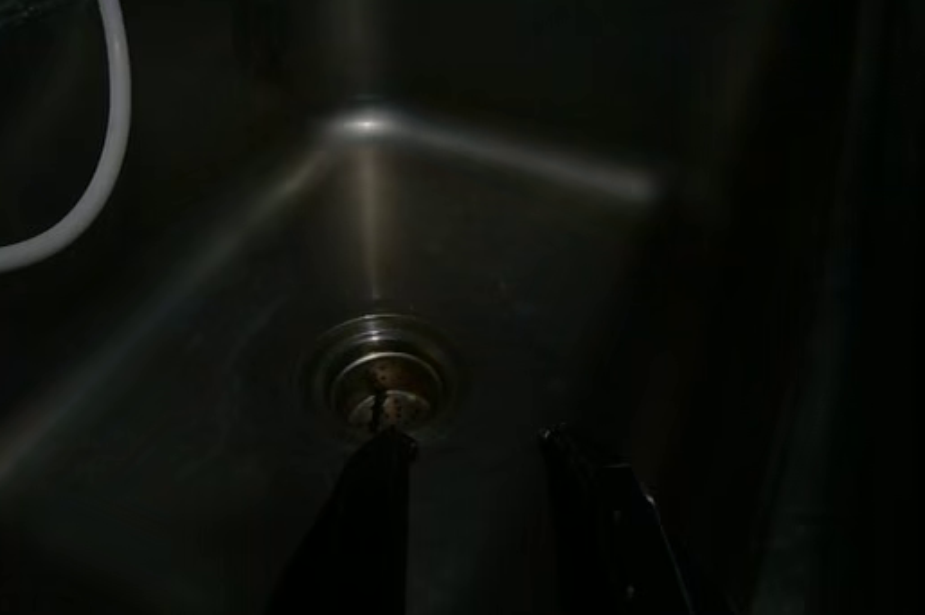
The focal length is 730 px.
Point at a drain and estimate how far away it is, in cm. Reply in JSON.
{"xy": [384, 371], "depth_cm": 44.1}
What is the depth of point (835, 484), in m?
0.15
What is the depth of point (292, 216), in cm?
51.9
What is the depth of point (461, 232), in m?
0.51
